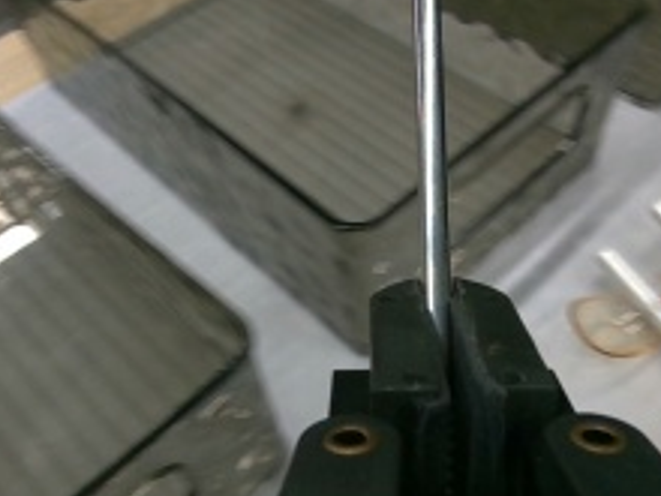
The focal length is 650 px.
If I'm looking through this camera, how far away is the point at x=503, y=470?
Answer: I'd estimate 75 millimeters.
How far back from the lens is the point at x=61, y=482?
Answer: Estimated at 225 millimeters.
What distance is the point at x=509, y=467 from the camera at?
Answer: Close to 76 millimeters.
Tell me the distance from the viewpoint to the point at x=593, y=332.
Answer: That's 239 millimeters.
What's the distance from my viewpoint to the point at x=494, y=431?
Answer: Approximately 75 millimeters.
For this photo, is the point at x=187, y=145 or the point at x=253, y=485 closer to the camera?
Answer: The point at x=253, y=485, by the look of it.
